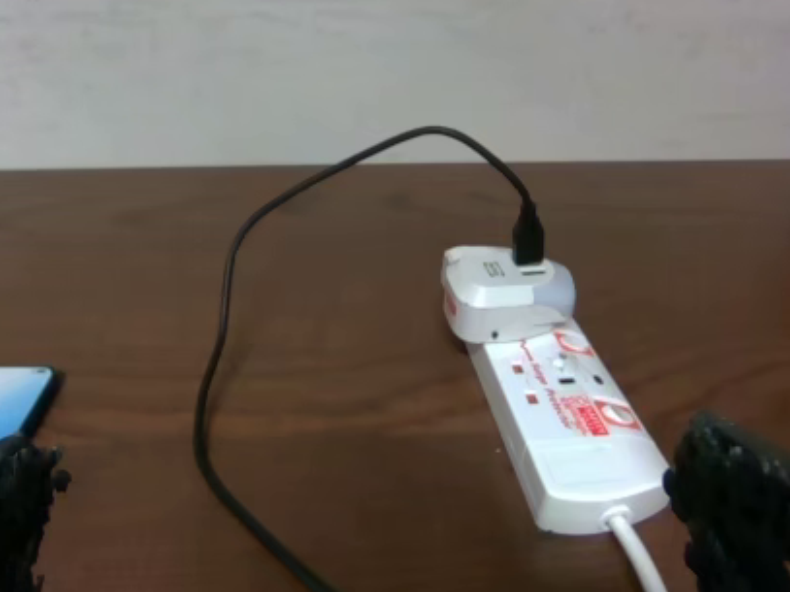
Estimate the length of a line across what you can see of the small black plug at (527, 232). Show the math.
True span ≈ 3.5 cm
Endpoints: (527, 202), (527, 264)
Span in the image = 264 - 202 = 62 px
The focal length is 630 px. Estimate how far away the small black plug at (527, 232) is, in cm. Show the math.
Distance from the camera = focal length · true span / span in the image = 630 · 3.5 / 62 = 35.6 cm
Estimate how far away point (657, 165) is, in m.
0.624
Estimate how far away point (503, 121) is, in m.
0.615
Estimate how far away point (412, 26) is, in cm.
56.4
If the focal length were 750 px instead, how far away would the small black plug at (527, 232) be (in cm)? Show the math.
Distance from the camera = focal length · true span / span in the image = 750 · 3.5 / 62 = 42.3 cm
